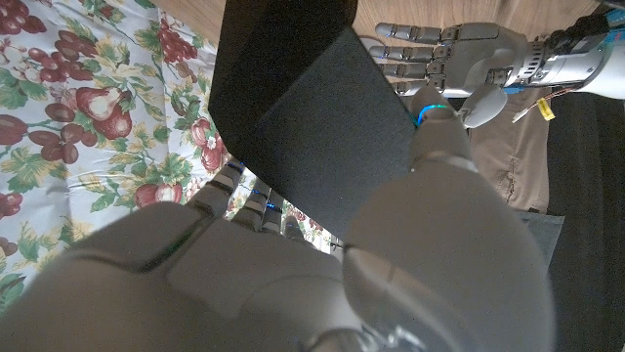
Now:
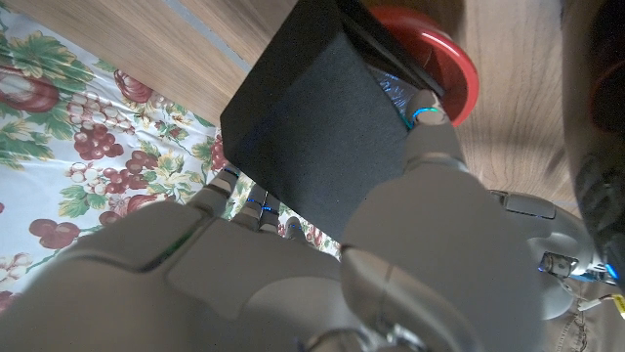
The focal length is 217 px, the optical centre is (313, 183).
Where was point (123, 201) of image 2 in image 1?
[69, 93]
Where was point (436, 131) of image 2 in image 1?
moved
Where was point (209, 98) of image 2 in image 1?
out of view
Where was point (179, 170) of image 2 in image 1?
[125, 61]
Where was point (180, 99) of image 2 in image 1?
out of view
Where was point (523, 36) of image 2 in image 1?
out of view
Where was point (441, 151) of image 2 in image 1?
moved
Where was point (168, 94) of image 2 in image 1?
out of view
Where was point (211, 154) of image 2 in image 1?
[159, 42]
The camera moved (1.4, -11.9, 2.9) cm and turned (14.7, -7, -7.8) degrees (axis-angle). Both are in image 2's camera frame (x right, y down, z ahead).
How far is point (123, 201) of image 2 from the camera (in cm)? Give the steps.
Match in image 1: (69, 93)
Lens distortion: small, but non-square pixels can throw off triangulation
Depth: about 41.4 cm
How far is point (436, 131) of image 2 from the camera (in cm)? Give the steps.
Match in image 1: it moved, so can't triangulate
Depth: about 8.4 cm
